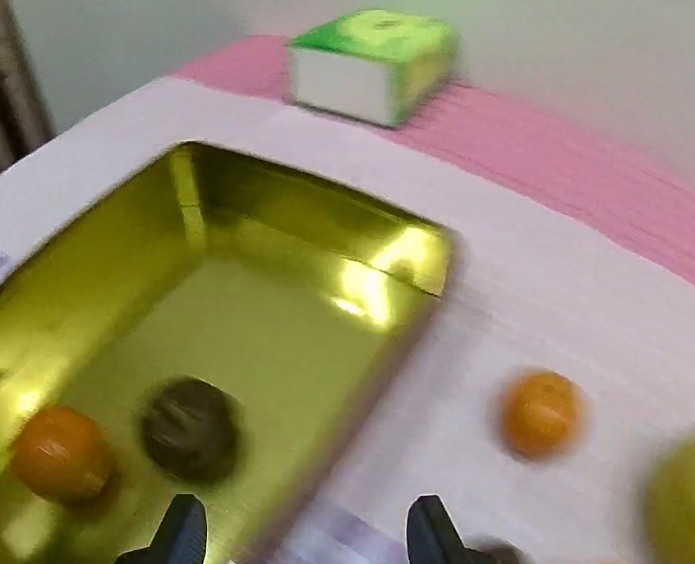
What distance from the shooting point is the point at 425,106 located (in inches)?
16.49

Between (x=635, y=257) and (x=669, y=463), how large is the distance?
0.165 metres

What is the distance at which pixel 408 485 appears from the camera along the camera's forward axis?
0.640 ft

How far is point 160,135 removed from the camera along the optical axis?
0.383 metres

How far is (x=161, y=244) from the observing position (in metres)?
0.289

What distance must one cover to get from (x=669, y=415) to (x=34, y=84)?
120.7 cm

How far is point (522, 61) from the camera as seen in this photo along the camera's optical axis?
0.410 m

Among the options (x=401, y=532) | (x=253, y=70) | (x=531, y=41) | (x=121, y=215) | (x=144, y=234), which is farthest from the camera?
(x=253, y=70)

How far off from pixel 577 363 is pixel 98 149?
1.246ft

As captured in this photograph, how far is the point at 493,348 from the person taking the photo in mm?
244

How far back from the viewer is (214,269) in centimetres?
27.4

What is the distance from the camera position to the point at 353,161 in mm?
354

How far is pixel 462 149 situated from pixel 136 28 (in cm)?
56.3

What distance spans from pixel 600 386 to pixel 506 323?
0.060 m

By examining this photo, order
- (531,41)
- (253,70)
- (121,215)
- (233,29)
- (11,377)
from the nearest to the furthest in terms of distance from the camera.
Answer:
(11,377)
(121,215)
(531,41)
(253,70)
(233,29)

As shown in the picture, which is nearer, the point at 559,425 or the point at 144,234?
the point at 559,425

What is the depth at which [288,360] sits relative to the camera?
23.4 centimetres

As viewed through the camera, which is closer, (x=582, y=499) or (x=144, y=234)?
(x=582, y=499)

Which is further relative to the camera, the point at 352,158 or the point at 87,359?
the point at 352,158

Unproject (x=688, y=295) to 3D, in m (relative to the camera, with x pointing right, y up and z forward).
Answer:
(0.224, 0.002, 0.279)

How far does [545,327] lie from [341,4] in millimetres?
396

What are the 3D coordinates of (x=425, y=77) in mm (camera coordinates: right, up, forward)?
(68, 176, 405)

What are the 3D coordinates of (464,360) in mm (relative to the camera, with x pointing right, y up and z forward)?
(57, -37, 239)
